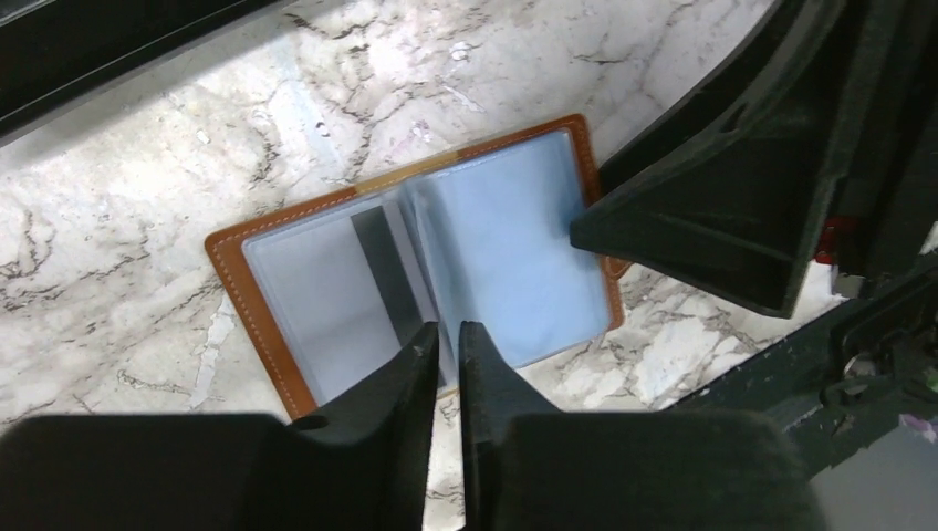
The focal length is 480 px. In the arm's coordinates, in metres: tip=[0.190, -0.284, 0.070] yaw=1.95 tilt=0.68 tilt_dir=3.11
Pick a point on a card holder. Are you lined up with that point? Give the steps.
Card holder: at (299, 290)
Where the gripper would land if lowered straight down: (411, 281)
Offset right in the image ≈ -0.045 m
Offset up in the image ≈ 0.000 m
Image right, in the arm's axes = (cos(yaw), sin(yaw)) = (cos(1.95), sin(1.95)) = (-0.370, 0.929)
Image up, in the arm's axes = (-sin(yaw), cos(yaw)) = (-0.929, -0.370)
Move = offset right × image right + offset up × image up = -0.045 × (-0.370, 0.929) + 0.000 × (-0.929, -0.370) = (0.017, -0.042) m
New position = tip + move = (0.190, -0.284) + (0.017, -0.042) = (0.207, -0.326) m
Distance to move = √(0.017² + (-0.042)²) = 0.045 m
Lined up (within 0.02 m)? 0.045 ≥ 0.02, so no
